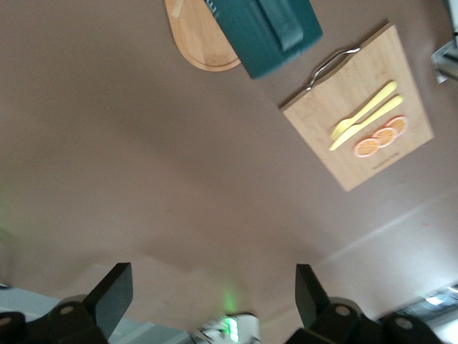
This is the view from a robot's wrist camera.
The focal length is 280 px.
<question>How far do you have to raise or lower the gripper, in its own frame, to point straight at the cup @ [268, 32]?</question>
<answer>up 0.171 meters</answer>
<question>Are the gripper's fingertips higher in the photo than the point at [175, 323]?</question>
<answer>yes</answer>
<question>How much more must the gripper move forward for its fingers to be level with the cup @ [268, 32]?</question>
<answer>0.072 meters</answer>
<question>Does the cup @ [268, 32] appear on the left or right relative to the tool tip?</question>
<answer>right</answer>
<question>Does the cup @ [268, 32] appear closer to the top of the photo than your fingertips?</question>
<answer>yes</answer>
